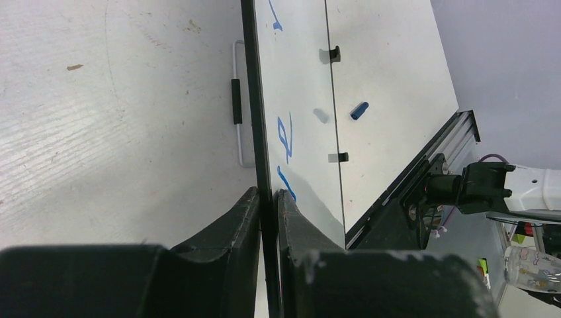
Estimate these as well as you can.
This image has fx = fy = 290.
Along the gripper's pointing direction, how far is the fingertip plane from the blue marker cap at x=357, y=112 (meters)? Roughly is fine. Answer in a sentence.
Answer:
Along the tool axis, the blue marker cap at x=357, y=112 sits beyond the tool tip by 0.28m.
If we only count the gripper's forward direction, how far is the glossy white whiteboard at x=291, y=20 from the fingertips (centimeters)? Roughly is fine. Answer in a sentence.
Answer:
The gripper's remaining advance to be level with the glossy white whiteboard at x=291, y=20 is 11cm.
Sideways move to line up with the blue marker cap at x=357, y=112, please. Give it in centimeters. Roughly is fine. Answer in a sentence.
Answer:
Compared with the fingertips, the blue marker cap at x=357, y=112 sits off to the side by 13cm right.
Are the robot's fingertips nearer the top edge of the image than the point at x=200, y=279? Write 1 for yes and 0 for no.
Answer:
1.
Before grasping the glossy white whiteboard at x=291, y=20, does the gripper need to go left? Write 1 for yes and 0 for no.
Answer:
0
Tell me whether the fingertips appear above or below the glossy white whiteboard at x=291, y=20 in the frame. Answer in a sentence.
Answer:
The fingertips appear below the glossy white whiteboard at x=291, y=20 in the frame.
